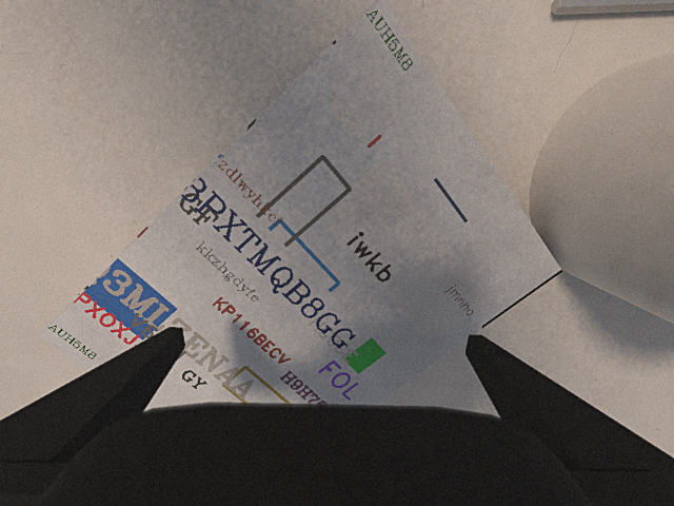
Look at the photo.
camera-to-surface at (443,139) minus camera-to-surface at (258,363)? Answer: approximately -0.025 m
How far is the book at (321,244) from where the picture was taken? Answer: approximately 0.119 m
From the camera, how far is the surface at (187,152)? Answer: approximately 0.117 m
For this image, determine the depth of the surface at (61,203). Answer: approximately 0.121 m
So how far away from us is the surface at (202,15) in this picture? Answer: approximately 0.104 m
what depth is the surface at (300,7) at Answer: approximately 0.105 m
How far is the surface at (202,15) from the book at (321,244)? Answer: approximately 0.089 m
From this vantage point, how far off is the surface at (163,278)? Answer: approximately 0.120 m
